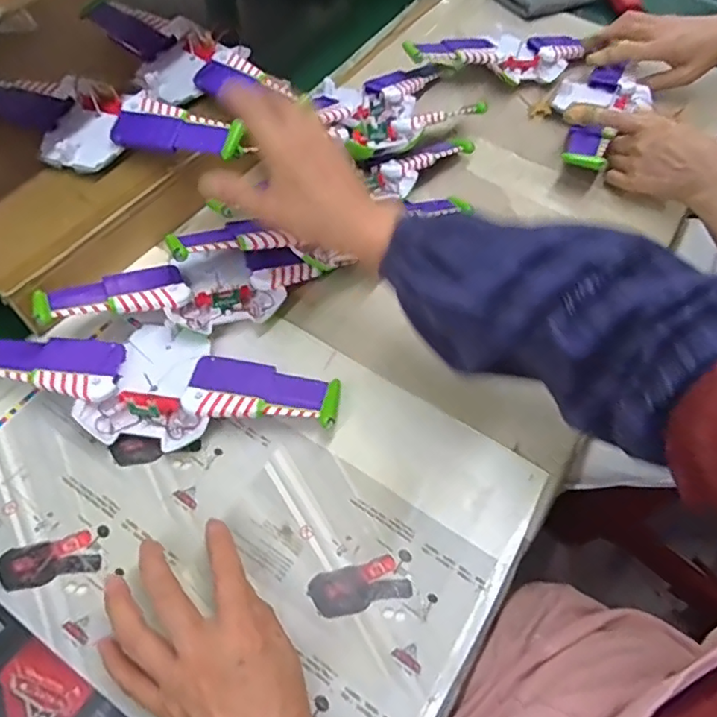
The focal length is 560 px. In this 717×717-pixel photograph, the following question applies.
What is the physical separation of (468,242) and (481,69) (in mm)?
410

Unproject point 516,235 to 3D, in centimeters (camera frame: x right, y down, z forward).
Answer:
(10.5, -8.3, 37.8)

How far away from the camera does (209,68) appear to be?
1.791 ft

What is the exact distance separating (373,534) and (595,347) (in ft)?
0.67

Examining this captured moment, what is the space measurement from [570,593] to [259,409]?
1.028ft

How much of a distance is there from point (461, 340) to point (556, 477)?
15.2cm

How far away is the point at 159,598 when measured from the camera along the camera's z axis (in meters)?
0.35

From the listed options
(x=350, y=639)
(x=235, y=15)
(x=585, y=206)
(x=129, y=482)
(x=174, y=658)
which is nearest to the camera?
(x=174, y=658)

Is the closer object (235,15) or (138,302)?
(138,302)

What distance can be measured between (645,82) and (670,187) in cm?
19.9

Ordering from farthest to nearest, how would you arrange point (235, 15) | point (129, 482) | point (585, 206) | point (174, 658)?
point (235, 15), point (585, 206), point (129, 482), point (174, 658)

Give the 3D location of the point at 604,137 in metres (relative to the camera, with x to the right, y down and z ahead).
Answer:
(0.262, -0.236, 0.603)

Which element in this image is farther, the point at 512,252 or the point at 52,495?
the point at 52,495

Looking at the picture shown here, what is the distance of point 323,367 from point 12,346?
0.26 m

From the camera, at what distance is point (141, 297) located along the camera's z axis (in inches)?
18.14

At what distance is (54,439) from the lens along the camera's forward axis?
0.44 metres

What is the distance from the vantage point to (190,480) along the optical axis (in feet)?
1.43

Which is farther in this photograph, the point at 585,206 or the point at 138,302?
the point at 585,206

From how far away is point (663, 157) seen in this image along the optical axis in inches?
21.74

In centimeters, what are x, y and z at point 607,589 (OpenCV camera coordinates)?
(48.1, 44.5, 112.0)

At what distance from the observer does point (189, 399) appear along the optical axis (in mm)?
436

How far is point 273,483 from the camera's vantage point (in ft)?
1.44

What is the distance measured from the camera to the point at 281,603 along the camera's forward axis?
1.297ft
